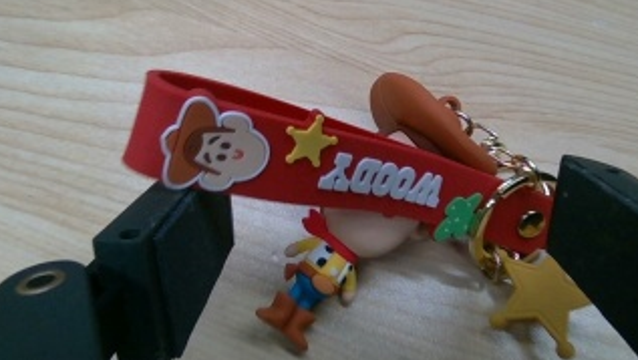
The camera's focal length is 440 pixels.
What's the straight distance from pixel <566, 33> over to pixel <347, 1>?
1: 3 centimeters 2: 2 centimeters 3: 5 centimeters 4: 9 centimeters
-> 4: 9 centimeters
camera distance: pixel <325, 17> less than pixel <170, 161>?
1: Yes 2: No
-> 2: No
Pixel <385, 117> — depth?
1: 47 centimeters 2: 23 centimeters 3: 12 centimeters 4: 93 centimeters
-> 3: 12 centimeters
What's the depth to pixel <566, 33>?
1: 30 centimeters 2: 9 centimeters 3: 16 centimeters 4: 5 centimeters
-> 3: 16 centimeters
Pixel <258, 180> and pixel <347, 1>: which of them is farther from the lens?
1: pixel <347, 1> 2: pixel <258, 180>
-> 1: pixel <347, 1>
depth of pixel <135, 3>
1: 9 centimeters 2: 17 centimeters
-> 2: 17 centimeters
